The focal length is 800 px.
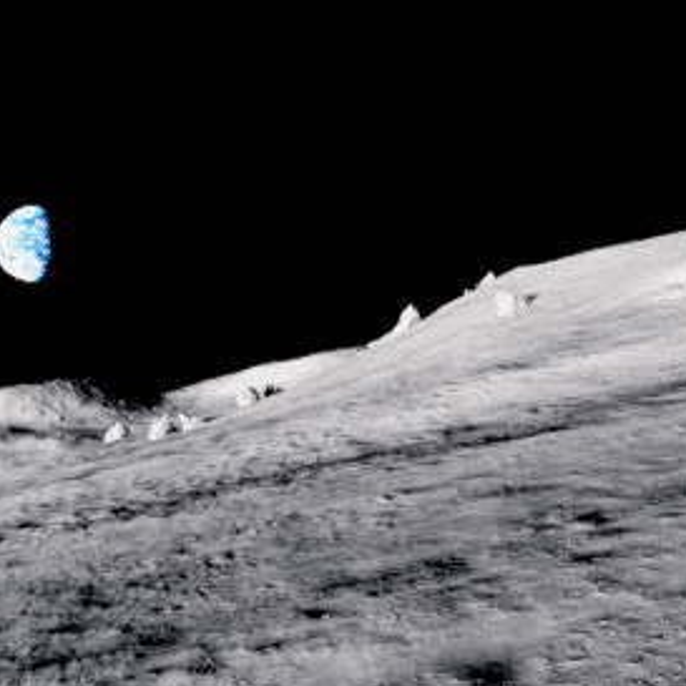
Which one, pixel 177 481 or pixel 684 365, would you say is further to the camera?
pixel 177 481

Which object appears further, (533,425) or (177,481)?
(177,481)

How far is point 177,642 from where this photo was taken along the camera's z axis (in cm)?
1130

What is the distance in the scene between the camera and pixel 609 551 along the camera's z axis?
972cm

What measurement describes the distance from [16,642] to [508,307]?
59.1 meters

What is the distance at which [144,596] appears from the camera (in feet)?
49.0

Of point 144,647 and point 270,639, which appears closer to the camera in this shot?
point 270,639

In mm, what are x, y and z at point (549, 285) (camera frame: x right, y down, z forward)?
(19816, -5269, 74134)

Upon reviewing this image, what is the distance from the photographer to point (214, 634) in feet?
36.5

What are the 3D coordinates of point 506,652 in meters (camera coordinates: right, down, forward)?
(1.61, 3.02, 7.52)

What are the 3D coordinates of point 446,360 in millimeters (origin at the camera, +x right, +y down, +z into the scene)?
(8062, 1503, 59780)

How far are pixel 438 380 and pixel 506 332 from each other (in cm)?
1528

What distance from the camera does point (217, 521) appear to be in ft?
73.0

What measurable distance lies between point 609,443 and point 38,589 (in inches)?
518

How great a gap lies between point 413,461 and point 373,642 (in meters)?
15.3

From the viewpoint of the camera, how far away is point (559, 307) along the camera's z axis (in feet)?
205

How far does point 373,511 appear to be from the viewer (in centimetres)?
1732

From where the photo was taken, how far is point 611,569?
902 centimetres

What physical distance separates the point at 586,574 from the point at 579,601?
902 millimetres

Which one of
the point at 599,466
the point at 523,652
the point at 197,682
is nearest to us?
the point at 523,652

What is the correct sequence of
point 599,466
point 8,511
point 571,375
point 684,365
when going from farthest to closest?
point 8,511, point 571,375, point 684,365, point 599,466

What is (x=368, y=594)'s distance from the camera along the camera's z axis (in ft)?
35.9

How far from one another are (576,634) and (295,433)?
37733mm
